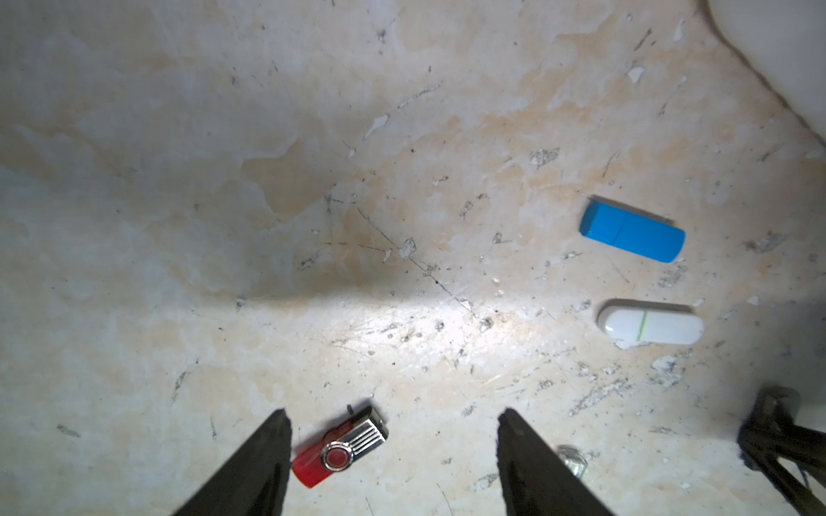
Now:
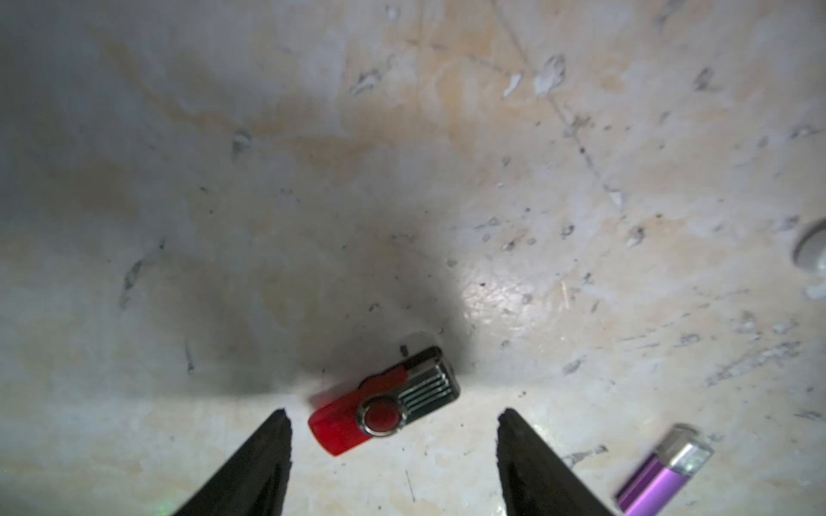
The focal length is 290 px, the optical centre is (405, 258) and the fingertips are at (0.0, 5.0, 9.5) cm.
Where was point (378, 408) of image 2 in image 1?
[334, 451]
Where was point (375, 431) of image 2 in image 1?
[333, 467]
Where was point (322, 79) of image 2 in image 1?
[281, 265]
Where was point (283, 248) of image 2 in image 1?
[268, 355]
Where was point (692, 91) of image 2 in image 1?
[493, 244]
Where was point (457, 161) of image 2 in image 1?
[363, 297]
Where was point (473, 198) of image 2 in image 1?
[377, 315]
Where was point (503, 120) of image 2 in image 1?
[386, 271]
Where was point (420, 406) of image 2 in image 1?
[362, 448]
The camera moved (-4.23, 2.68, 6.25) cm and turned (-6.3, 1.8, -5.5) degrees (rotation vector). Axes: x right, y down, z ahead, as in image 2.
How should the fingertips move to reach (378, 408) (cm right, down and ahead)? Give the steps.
Match in image 1: (334, 451)
Lens distortion: small
Corrected for the turn = (334, 451) rotated by (6.3, -1.8, 5.5) degrees = (313, 402)
Parallax in x = 313 - 378 = -65 px
Pixels from centre = 313 - 405 = -92 px
Depth = (focal length * move right - pixels from centre * move ahead) / parallax = (290 * (-4.23) - (-92) * 6.25) / (-65) = (-1226.7 - (-575)) / (-65) = -651.7 / (-65) = 10.0 cm
Right of the camera ~ -0.9 cm
Down from the camera ~ 4.9 cm
From the fingertips = (right, down, depth) - fingertips = (-0.9, 4.9, 10.0) - (0.0, 5.0, 9.5) = (-0.9, -0.1, 0.5) cm
Between the fingers? maybe
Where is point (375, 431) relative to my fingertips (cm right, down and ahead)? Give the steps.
Match in image 1: (333, 467)
Lens distortion: small
Corrected for the turn = (333, 467) rotated by (6.3, -1.8, 5.5) degrees = (311, 416)
Parallax in x = 311 - 375 = -64 px
Pixels from centre = 311 - 405 = -94 px
Depth = (focal length * move right - pixels from centre * move ahead) / parallax = (290 * (-4.23) - (-94) * 6.25) / (-64) = (-1226.7 - (-587.5)) / (-64) = -639.2 / (-64) = 10.0 cm
Right of the camera ~ -1.0 cm
Down from the camera ~ 5.6 cm
From the fingertips = (right, down, depth) - fingertips = (-1.0, 5.6, 10.0) - (0.0, 5.0, 9.5) = (-1.0, 0.6, 0.5) cm
Between the fingers? yes
